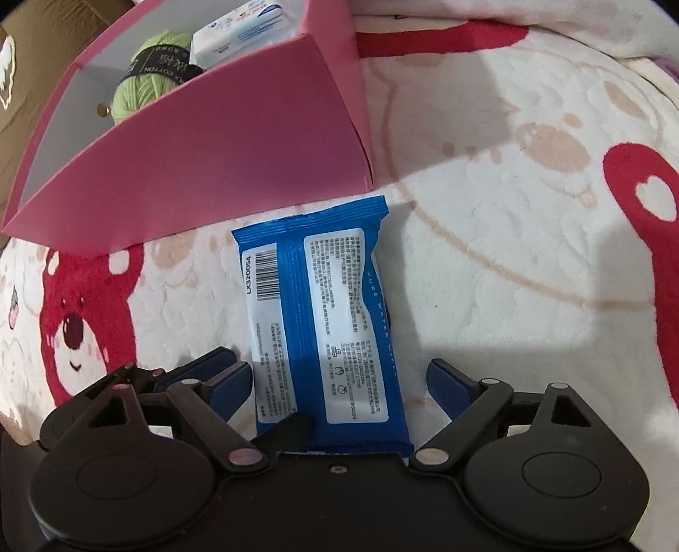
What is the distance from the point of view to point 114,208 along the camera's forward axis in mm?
154

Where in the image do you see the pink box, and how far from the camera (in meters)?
[238,144], 0.118 meters

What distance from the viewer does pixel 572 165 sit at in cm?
13.4

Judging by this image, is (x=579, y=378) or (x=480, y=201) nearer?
(x=579, y=378)

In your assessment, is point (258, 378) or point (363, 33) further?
point (363, 33)

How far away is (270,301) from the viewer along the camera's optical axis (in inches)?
5.90

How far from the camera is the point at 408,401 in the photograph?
0.468ft

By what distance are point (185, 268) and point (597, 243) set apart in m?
0.259

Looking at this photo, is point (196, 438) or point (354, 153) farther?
point (354, 153)

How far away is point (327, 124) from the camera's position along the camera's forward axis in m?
0.110

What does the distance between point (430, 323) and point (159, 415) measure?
12.1cm

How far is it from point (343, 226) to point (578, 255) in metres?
0.124

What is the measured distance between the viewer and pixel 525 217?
0.140 meters

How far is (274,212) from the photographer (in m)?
0.187

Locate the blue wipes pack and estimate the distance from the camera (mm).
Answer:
[322, 314], 142 mm

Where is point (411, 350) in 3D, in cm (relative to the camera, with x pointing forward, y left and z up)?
(14.7, -3.6, -2.7)

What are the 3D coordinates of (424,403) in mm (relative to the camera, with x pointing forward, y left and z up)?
(140, -42, -52)

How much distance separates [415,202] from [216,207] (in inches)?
4.56

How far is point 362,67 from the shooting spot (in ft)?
0.611
